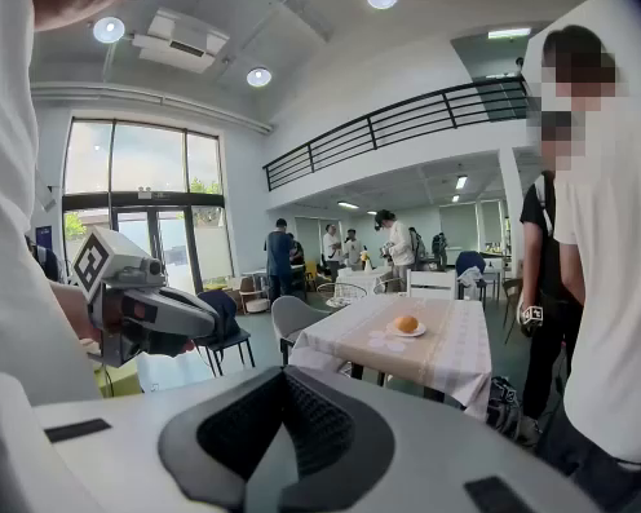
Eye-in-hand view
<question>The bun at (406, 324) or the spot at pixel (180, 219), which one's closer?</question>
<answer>bun at (406, 324)</answer>
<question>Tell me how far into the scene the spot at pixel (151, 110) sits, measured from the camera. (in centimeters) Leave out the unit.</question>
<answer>266.4</answer>
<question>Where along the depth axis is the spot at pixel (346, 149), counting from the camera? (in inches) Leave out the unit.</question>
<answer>156.0</answer>
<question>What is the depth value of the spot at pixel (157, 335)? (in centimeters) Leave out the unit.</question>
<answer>16.1</answer>
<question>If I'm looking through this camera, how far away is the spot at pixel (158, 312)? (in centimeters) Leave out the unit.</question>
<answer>14.1</answer>
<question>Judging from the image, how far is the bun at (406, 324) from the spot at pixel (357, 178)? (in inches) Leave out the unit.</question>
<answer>142.7</answer>
